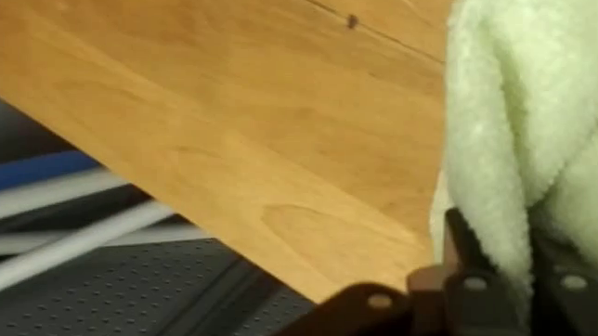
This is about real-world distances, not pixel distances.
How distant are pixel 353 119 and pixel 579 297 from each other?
199 mm

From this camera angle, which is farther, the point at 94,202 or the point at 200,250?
the point at 200,250

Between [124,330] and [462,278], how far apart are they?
953 millimetres

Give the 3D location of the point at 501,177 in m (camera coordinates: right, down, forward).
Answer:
(0.042, 0.002, 0.138)

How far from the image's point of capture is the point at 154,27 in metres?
0.364

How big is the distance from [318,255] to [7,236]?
81.2 cm

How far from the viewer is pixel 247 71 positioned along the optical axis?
1.102 feet

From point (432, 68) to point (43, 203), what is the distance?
684 mm

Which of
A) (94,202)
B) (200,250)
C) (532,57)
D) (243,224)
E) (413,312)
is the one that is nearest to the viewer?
(413,312)

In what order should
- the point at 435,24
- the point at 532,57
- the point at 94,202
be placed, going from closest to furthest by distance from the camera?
the point at 532,57
the point at 435,24
the point at 94,202

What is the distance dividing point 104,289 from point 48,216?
13.9 centimetres

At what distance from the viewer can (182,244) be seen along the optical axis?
119.8 centimetres

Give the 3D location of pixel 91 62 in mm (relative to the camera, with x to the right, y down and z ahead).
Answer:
(-118, -60, 402)

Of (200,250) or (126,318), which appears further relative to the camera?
(200,250)

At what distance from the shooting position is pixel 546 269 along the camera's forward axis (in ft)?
0.423

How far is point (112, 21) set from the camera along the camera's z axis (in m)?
0.381

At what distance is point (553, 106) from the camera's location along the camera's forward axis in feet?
0.475

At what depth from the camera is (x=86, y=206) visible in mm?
998

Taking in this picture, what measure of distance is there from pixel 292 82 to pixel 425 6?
3.10 inches

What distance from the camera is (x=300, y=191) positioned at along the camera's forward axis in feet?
1.121

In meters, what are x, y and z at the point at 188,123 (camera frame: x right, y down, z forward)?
(-0.058, -0.024, 0.373)

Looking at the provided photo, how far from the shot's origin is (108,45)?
1.279 ft

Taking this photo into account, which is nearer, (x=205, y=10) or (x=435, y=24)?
(x=435, y=24)
